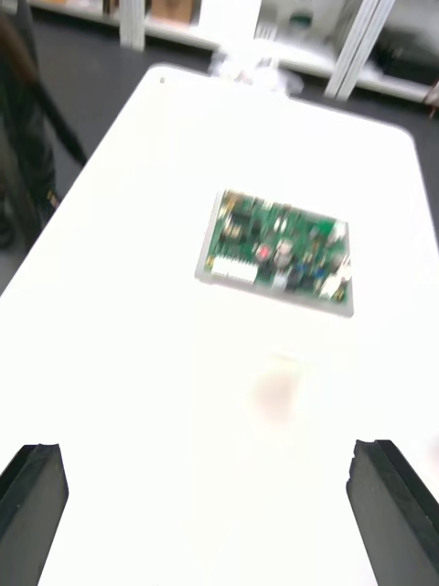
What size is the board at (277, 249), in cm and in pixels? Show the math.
Physical size ≈ 18.7 cm
Edge pixels: (208, 230), (351, 269)
Apparent size = √((351 - 208)² + (269 - 230)²) = 148 px
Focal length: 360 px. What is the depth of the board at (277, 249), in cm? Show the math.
Distance = focal length × physical size / apparent size = 360 × 18.7 / 148 = 45.5 cm
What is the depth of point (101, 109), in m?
1.978
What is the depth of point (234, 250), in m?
0.444
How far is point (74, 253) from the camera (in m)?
0.575
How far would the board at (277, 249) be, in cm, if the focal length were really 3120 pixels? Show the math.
Distance = focal length × physical size / apparent size = 3120 × 18.7 / 148 = 394.2 cm
